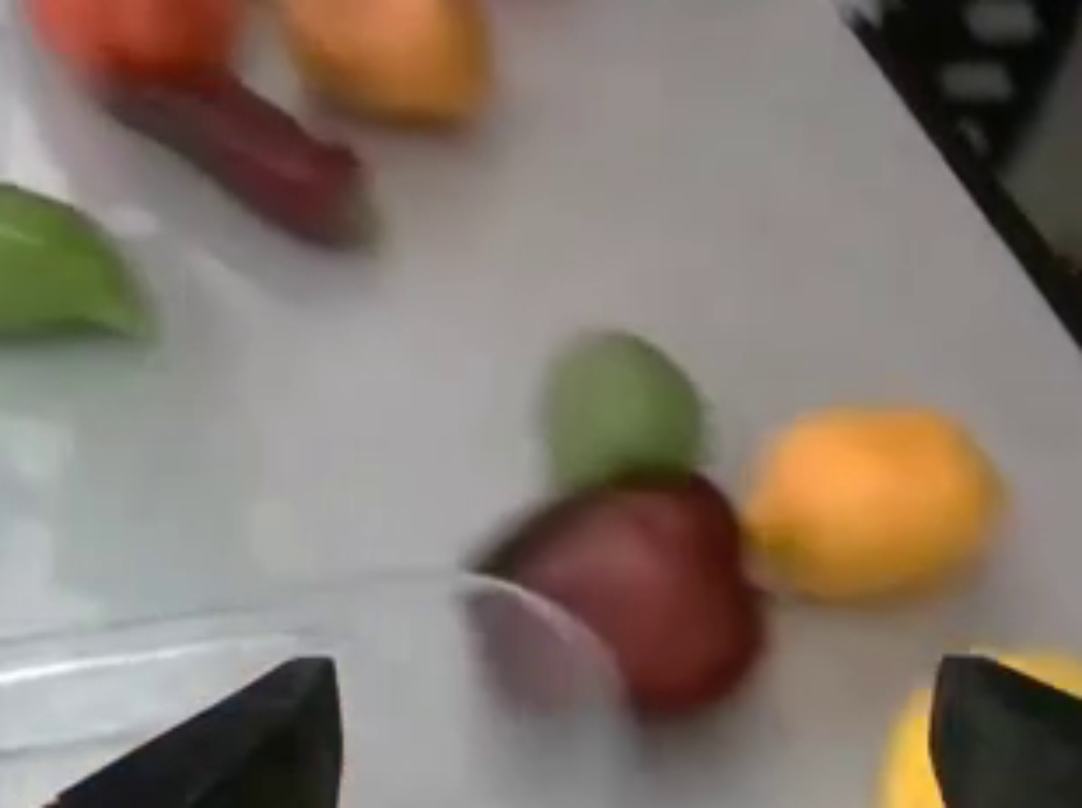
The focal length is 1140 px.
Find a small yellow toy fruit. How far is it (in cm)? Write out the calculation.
Position in the image: (877, 505)
Opposite edges: (873, 410), (873, 596)
Apparent span = 596 − 410 = 186 px
True span ≈ 5.2 cm
Distance from the camera = focal length × true span ÷ apparent span = 1140 × 5.2 ÷ 186 = 31.9 cm
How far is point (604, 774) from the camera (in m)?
0.299
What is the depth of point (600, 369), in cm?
33.5
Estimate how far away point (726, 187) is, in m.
0.457
